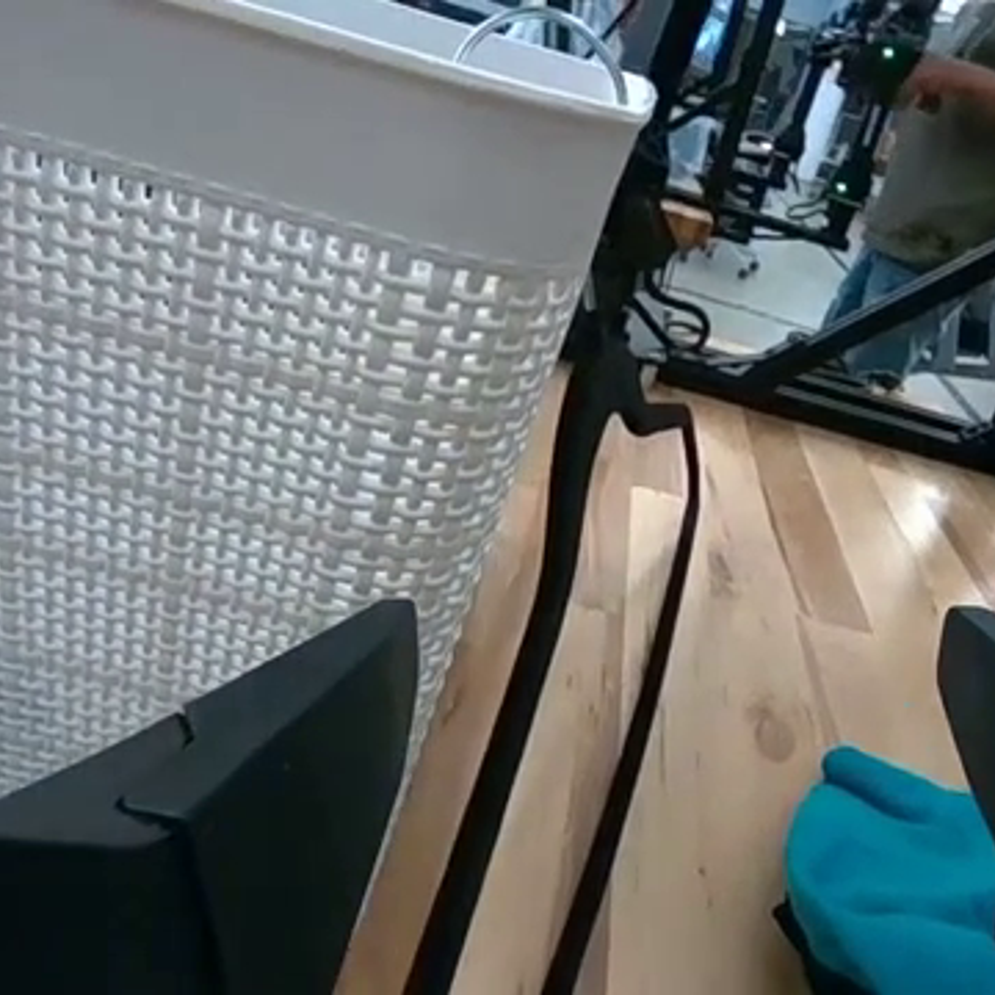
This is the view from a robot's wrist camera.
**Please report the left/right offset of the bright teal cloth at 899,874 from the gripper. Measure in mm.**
Probably 95mm to the right.

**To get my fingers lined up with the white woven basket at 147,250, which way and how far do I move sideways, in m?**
Maybe 0.082m to the left.

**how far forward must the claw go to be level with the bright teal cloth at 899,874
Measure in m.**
The bright teal cloth at 899,874 is 0.157m ahead.

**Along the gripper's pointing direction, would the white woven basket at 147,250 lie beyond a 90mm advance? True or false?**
false

